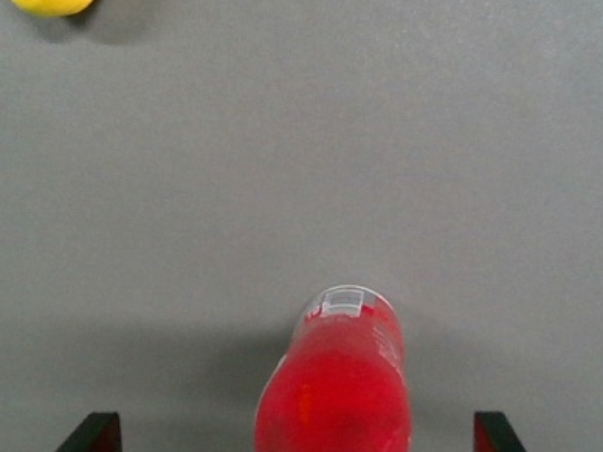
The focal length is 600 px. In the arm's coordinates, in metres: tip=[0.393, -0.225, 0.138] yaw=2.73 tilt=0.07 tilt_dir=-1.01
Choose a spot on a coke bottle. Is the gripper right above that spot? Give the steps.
Coke bottle: pixel (334, 443)
Going straight down, the gripper lands at: (295, 407)
Error right in the picture ≈ 0.011 m
Error up in the picture ≈ -0.004 m
Picture right, in the arm's axes = (cos(yaw), sin(yaw)) = (cos(2.73), sin(2.73)) = (-0.916, 0.400)
Picture up, in the arm's axes = (-sin(yaw), cos(yaw)) = (-0.400, -0.916)
Move = error right * picture right + error up * picture up = 0.011 * (-0.916, 0.400) + (-0.004) * (-0.400, -0.916) = (-0.008, 0.008) m
Target = tip + move = (0.393, -0.225) + (-0.008, 0.008) = (0.385, -0.217) m
Length of the move = sqrt((-0.008)^2 + 0.008^2) = 0.011 m
Lined up (within 0.02 m)? 0.011 < 0.02, so yes
